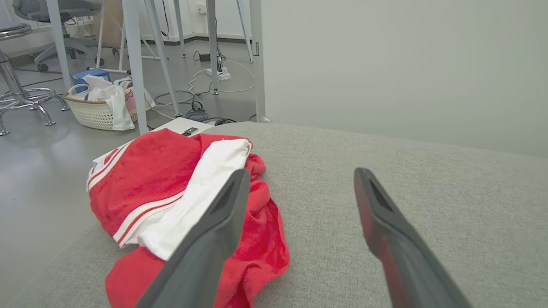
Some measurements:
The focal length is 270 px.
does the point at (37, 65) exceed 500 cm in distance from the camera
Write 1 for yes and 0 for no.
0
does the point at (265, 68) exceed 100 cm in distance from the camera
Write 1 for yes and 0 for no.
0
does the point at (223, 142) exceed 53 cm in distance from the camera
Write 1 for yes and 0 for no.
0
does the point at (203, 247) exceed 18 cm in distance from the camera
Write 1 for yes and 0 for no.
0
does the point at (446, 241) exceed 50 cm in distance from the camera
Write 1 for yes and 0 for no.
0
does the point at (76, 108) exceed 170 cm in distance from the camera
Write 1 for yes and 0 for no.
0
